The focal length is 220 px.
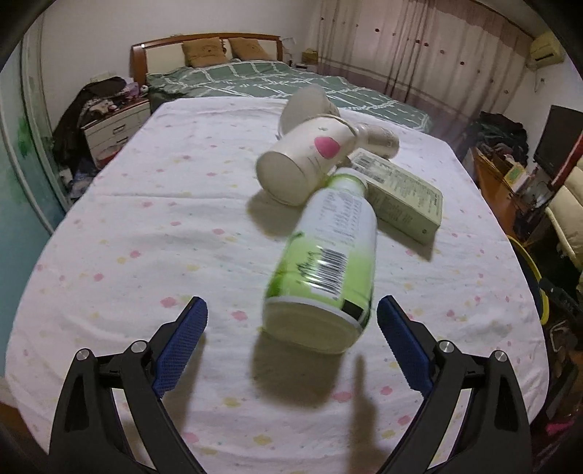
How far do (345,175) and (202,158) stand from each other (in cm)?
16.5

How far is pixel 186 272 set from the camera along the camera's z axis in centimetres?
14.3

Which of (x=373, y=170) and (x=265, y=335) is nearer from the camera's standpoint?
(x=265, y=335)

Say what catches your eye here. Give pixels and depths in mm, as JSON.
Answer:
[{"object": "nightstand", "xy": [113, 128], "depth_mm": 1128}, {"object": "small white bottle", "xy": [379, 137], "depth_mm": 265}, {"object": "spotted white tablecloth", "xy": [146, 237], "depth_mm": 156}, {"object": "green bed", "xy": [255, 78], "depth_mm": 1450}, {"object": "pale green carton", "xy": [401, 193], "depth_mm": 188}]

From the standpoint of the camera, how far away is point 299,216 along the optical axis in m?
0.192

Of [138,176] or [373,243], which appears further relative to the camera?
[138,176]

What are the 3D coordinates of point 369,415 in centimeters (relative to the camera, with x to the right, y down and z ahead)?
(4.7, 10.2, 9.5)

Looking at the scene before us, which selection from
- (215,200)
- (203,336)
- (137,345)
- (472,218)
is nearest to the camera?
(137,345)

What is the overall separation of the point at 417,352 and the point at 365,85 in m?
3.272

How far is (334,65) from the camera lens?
7.877 ft

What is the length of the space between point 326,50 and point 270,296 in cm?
354.9

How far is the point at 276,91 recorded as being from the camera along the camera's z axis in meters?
1.167

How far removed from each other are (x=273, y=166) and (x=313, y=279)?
11.3cm

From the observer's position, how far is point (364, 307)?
92mm

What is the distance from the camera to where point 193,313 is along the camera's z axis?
0.311 feet

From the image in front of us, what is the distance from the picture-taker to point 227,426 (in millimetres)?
85

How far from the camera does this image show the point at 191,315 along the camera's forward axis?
0.093 m

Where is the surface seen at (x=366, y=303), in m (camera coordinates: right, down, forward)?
(0.034, 0.028, 0.093)
